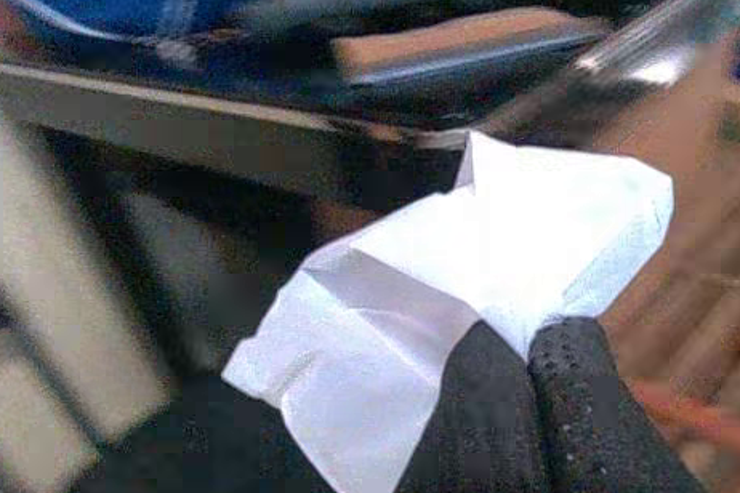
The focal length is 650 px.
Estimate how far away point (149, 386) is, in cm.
100.8
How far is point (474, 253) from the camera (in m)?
0.094
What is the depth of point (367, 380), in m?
0.119
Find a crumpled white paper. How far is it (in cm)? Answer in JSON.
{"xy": [465, 292], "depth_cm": 9.1}
